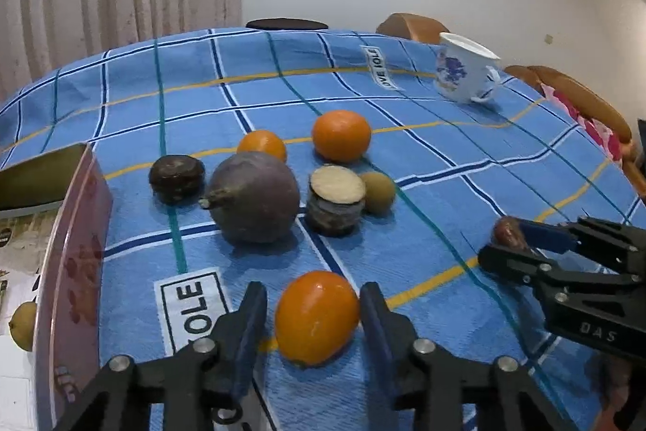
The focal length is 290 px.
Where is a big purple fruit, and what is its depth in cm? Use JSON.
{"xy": [254, 198], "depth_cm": 13.5}
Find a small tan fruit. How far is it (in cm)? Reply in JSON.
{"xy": [379, 193], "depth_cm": 18.0}
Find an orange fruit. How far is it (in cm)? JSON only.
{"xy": [316, 318], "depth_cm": 10.4}
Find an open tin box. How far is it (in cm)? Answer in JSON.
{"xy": [72, 221], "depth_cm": 11.0}
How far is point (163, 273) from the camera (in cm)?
14.0
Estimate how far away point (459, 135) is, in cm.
28.8
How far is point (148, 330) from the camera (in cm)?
11.6
